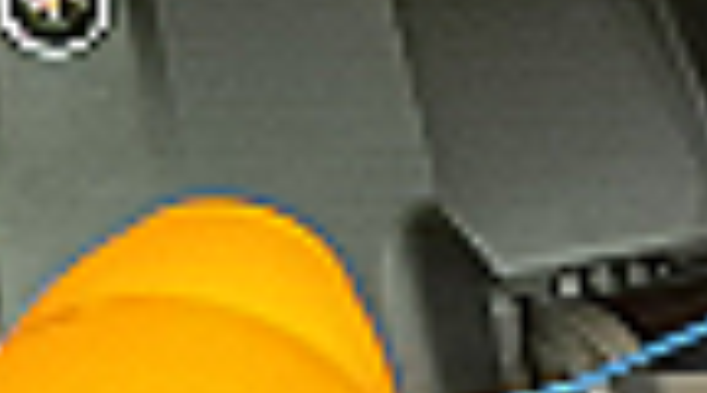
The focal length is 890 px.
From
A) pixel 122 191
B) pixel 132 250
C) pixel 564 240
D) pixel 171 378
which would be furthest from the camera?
pixel 564 240

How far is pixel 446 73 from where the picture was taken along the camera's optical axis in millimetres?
504

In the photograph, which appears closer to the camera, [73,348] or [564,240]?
[73,348]

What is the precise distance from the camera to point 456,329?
402 mm

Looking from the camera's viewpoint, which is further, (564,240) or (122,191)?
(564,240)

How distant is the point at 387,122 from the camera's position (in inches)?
17.66

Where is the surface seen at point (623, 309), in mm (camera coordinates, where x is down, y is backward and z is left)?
(46, -374, -106)

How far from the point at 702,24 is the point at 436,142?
6.68 inches

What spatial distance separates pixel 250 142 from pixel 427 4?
0.149m

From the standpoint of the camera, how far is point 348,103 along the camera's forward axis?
446 mm

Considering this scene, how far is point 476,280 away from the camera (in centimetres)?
40.3

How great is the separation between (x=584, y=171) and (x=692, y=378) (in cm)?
19.8

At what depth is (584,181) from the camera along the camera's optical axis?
503mm

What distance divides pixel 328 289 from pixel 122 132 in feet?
0.939

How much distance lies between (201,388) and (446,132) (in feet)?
1.320

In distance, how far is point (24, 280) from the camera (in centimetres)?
39.3

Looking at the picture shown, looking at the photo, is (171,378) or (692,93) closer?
(171,378)

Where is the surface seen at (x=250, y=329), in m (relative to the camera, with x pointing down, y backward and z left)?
(0.018, -0.120, 0.014)

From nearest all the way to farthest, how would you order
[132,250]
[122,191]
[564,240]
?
1. [132,250]
2. [122,191]
3. [564,240]

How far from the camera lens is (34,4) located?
409mm

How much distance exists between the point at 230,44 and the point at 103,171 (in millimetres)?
90

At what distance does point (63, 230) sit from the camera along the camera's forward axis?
40.0cm

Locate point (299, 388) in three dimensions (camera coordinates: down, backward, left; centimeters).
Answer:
(2.4, -10.9, 0.7)
